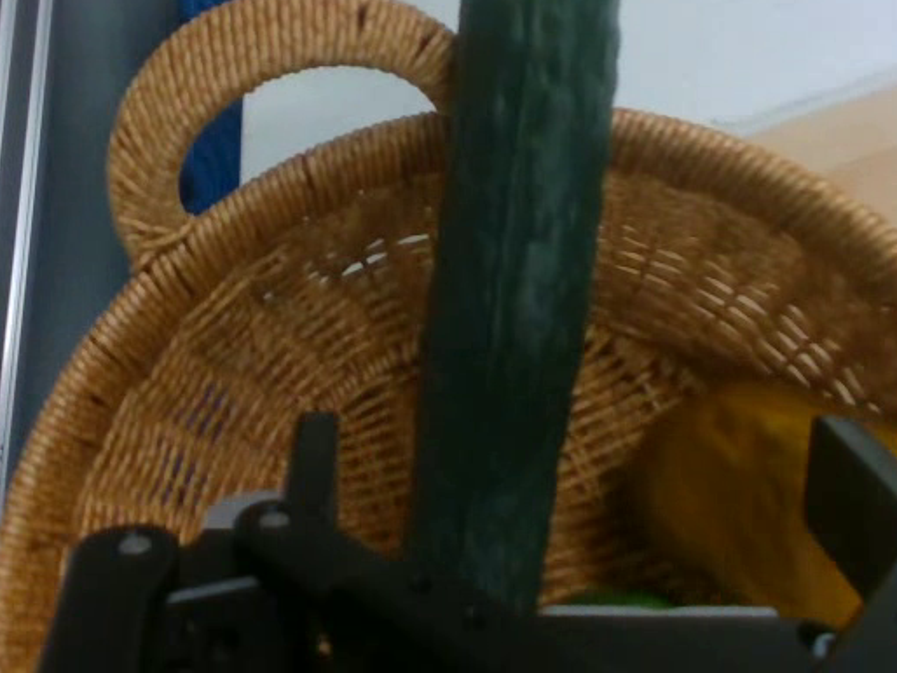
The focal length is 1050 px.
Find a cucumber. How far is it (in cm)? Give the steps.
Location: (538, 11)
Edge pixels: (442, 211), (596, 228)
Span in the image = sqrt((596 - 442)^2 + (228 - 211)^2) = 155 px
Real span: about 3.6 cm
Distance = focal length * real span / span in the image = 1050 * 3.6 / 155 = 24.4 cm
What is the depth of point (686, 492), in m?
0.270
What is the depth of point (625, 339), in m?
0.317
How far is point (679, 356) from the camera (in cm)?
31.3
